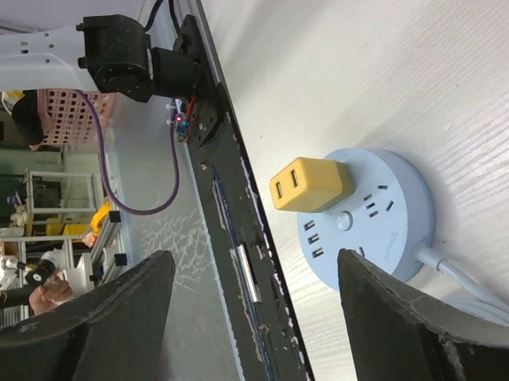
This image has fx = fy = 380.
Would the adapter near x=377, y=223 have to move rightward in the picture to reach its centre? Return JSON.
=> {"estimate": "no"}
Would packing the adapter away shrink the tally of items left of the gripper in the camera's view? Return JSON.
=> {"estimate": "no"}
